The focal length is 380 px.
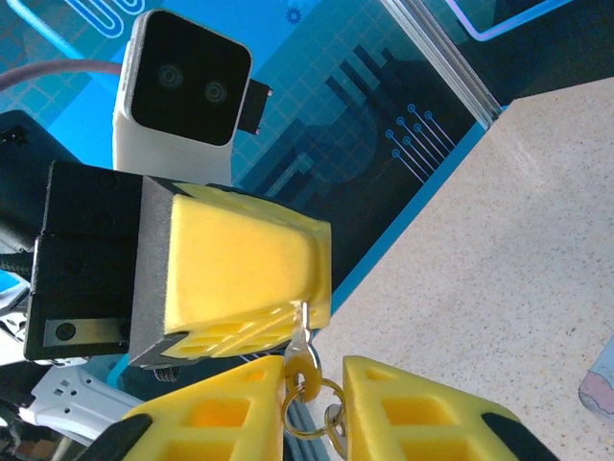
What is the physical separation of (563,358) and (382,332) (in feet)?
0.871

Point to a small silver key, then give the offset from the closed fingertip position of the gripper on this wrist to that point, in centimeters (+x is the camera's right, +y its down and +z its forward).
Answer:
(305, 357), offset (-0.2, -0.6, -0.5)

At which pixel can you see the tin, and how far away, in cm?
(600, 384), 25.2 cm

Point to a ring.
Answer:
(331, 423)

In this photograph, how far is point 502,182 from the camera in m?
0.609

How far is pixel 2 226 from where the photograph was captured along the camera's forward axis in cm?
17.4

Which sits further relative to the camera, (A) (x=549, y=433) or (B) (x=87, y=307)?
(A) (x=549, y=433)

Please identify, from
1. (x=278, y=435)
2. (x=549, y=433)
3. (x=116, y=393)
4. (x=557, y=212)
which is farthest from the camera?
(x=557, y=212)

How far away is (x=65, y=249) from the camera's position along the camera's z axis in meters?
0.122

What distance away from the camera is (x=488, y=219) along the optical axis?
0.575m

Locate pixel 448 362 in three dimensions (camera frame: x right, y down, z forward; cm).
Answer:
(17.0, 15.5, 45.3)

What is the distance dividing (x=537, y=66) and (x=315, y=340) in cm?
64.1

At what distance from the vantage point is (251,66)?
0.494ft

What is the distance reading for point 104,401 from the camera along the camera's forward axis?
0.421 meters

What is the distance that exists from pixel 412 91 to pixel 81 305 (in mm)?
799

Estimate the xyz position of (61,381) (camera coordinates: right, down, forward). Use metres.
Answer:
(-0.274, 0.164, 0.413)

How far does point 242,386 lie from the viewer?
0.243ft

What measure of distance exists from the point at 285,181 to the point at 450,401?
0.706 m

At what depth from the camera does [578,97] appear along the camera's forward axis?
608mm
